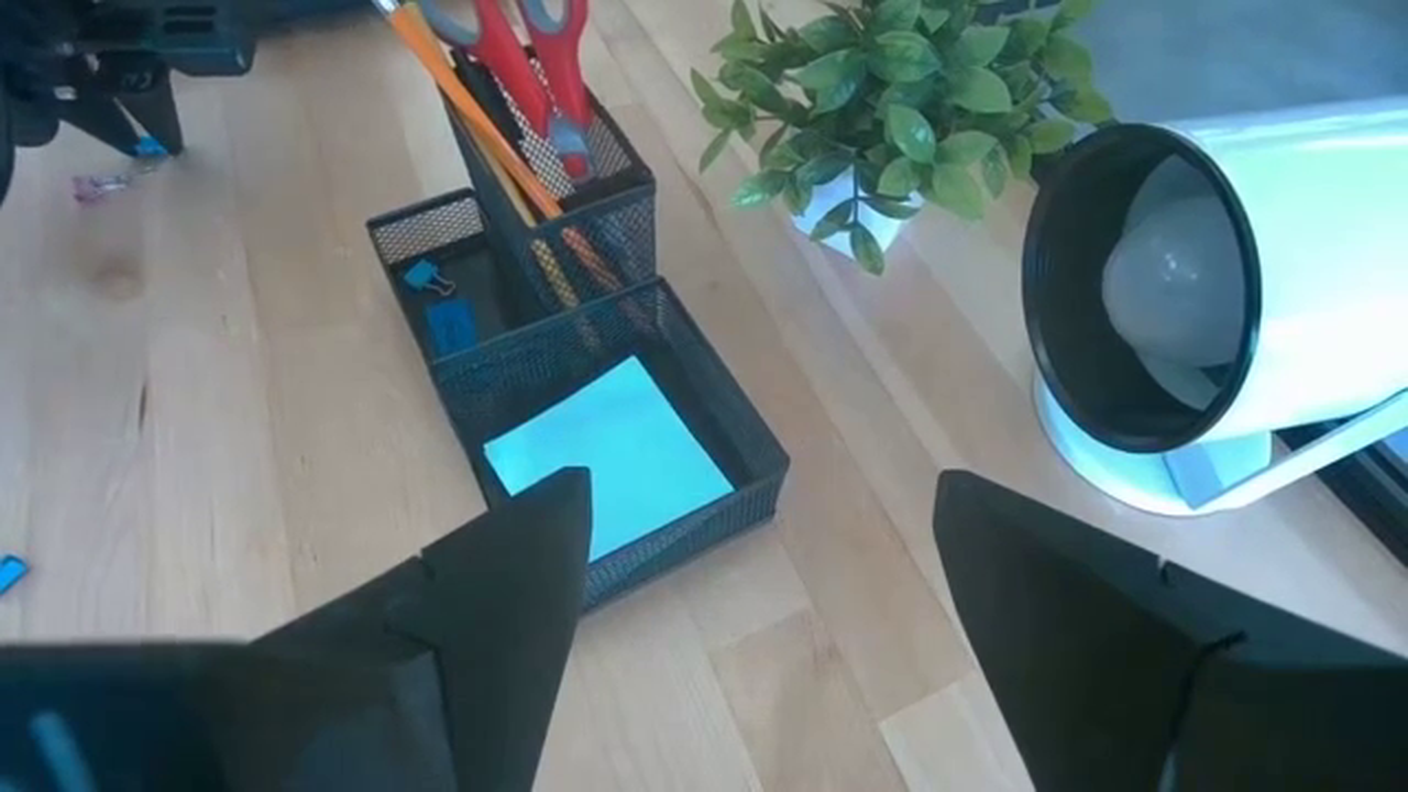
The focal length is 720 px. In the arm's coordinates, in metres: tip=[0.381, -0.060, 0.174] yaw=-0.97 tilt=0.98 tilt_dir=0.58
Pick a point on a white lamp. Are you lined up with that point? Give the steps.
White lamp: pixel (1215, 260)
Going straight down, the gripper lands at: (722, 736)
Gap right in the picture ≈ 0.155 m
Gap up in the picture ≈ 0.118 m
Picture right, in the arm's axes = (cos(yaw), sin(yaw)) = (cos(-0.97), sin(-0.97)) = (0.565, -0.825)
Picture up, in the arm's axes = (-sin(yaw), cos(yaw)) = (0.825, 0.565)
Move = gap right · picture right + gap up · picture up = 0.155 · (0.565, -0.825) + 0.118 · (0.825, 0.565) = (0.185, -0.061) m
Target = tip + move = (0.381, -0.060) + (0.185, -0.061) = (0.566, -0.121) m
Distance to move = √(0.185² + (-0.061)²) = 0.195 m
Lined up (within 0.02 m)? 0.195 ≥ 0.02, so no
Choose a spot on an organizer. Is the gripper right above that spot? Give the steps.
Organizer: pixel (555, 348)
Going straight down, the gripper lands at: (722, 736)
Gap right in the picture ≈ -0.073 m
Gap up in the picture ≈ 0.150 m
Picture right, in the arm's axes = (cos(yaw), sin(yaw)) = (cos(-0.97), sin(-0.97)) = (0.565, -0.825)
Picture up, in the arm's axes = (-sin(yaw), cos(yaw)) = (0.825, 0.565)
Move = gap right · picture right + gap up · picture up = -0.073 · (0.565, -0.825) + 0.150 · (0.825, 0.565) = (0.083, 0.145) m
Target = tip + move = (0.381, -0.060) + (0.083, 0.145) = (0.464, 0.085) m
Distance to move = √(0.083² + 0.145²) = 0.167 m
Lined up (within 0.02 m)? 0.167 ≥ 0.02, so no
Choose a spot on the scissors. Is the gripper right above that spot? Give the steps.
Scissors: pixel (559, 119)
Going straight down, the gripper lands at: (722, 736)
Gap right in the picture ≈ -0.063 m
Gap up in the picture ≈ 0.190 m
Picture right, in the arm's axes = (cos(yaw), sin(yaw)) = (cos(-0.97), sin(-0.97)) = (0.565, -0.825)
Picture up, in the arm's axes = (-sin(yaw), cos(yaw)) = (0.825, 0.565)
Move = gap right · picture right + gap up · picture up = -0.063 · (0.565, -0.825) + 0.190 · (0.825, 0.565) = (0.121, 0.159) m
Target = tip + move = (0.381, -0.060) + (0.121, 0.159) = (0.502, 0.099) m
Distance to move = √(0.121² + 0.159²) = 0.200 m
Lined up (within 0.02 m)? 0.200 ≥ 0.02, so no
